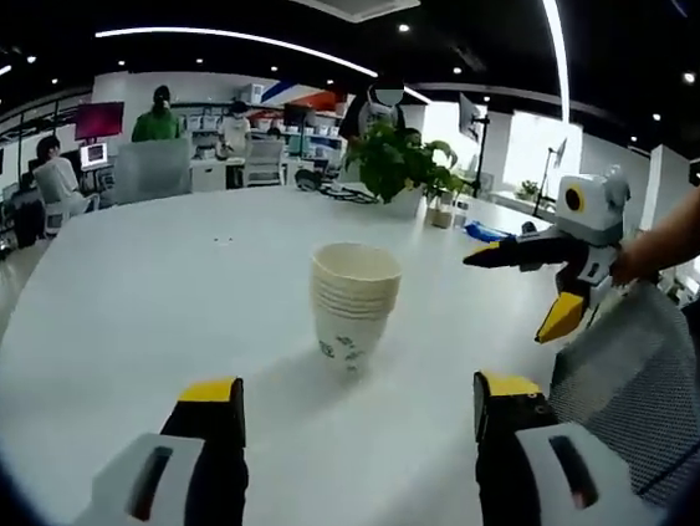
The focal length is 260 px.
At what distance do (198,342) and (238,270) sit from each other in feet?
0.574

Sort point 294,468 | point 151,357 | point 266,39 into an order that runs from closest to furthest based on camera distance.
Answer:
point 294,468
point 151,357
point 266,39

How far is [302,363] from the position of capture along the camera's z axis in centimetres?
25.0

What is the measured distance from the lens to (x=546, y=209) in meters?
2.613

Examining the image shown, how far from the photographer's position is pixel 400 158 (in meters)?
0.722

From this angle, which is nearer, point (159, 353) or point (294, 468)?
point (294, 468)

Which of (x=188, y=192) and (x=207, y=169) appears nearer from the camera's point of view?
(x=188, y=192)

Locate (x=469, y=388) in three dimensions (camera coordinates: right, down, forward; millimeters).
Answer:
(123, 132, 232)

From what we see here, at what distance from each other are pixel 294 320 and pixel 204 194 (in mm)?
878

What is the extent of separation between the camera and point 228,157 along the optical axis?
3.113 metres

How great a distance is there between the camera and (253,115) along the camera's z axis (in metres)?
4.612

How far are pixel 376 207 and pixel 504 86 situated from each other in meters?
4.880

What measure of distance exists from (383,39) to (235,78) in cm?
301.8

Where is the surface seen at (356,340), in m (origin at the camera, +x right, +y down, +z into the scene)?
(0.005, 0.063, 0.208)

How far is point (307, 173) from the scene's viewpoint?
42.97 inches

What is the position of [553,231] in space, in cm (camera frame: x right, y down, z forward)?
(23.2, -3.4, 23.2)

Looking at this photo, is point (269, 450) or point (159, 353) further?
point (159, 353)

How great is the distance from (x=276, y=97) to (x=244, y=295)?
6.056 metres

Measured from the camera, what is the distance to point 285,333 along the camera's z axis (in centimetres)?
28.7

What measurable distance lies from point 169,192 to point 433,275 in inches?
54.65

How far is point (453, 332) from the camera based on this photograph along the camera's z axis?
1.049 ft

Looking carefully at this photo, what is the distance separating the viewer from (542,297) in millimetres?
429

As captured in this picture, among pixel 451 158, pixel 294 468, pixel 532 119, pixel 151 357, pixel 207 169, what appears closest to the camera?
pixel 294 468
